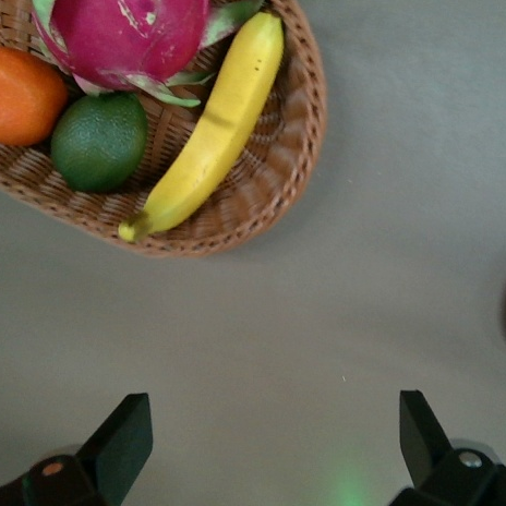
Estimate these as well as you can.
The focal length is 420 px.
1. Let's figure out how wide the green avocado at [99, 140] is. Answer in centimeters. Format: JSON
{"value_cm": 6.9}
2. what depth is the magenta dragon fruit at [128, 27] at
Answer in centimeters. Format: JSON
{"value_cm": 24.6}
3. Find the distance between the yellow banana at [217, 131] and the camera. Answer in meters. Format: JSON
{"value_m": 0.328}
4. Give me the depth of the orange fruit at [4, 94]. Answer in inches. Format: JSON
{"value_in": 11.4}
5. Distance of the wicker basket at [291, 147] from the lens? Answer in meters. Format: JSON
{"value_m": 0.343}
